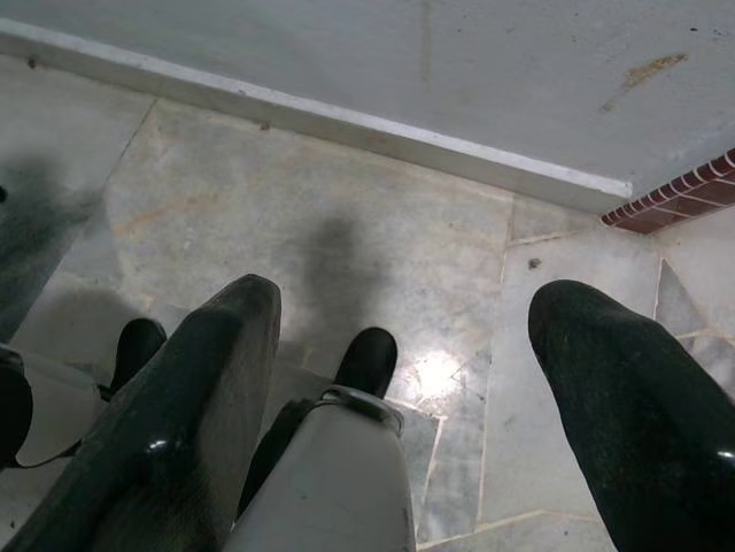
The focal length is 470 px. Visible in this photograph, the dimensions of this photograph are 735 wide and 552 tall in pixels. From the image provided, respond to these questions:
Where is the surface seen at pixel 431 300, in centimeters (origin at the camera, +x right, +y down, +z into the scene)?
(9.0, 3.5, 65.2)

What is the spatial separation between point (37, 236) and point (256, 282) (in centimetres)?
76.0

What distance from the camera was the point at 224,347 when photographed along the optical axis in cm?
6.8

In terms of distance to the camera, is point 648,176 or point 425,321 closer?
point 648,176

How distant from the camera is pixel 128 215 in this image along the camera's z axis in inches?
27.05

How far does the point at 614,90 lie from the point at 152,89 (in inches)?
23.92

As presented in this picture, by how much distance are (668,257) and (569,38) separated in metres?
0.412

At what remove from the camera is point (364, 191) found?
671mm

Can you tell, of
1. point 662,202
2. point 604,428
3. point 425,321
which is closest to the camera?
point 604,428

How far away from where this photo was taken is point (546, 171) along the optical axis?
0.579 m

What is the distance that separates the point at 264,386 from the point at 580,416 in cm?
5.9

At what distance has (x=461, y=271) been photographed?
0.654m

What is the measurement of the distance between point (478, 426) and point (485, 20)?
48.2cm

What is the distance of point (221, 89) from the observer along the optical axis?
2.011 feet

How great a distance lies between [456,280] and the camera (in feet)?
2.143

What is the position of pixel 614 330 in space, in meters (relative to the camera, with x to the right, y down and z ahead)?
(0.039, 0.009, 0.073)

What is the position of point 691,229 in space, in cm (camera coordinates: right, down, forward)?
(45.1, -6.4, 64.4)

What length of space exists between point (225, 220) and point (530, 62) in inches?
17.87

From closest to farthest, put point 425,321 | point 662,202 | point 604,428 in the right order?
point 604,428 < point 662,202 < point 425,321

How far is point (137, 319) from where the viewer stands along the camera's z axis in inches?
26.20

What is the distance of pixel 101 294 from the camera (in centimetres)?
67.7

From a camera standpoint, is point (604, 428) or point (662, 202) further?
point (662, 202)

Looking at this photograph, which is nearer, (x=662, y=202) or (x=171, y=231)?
(x=662, y=202)
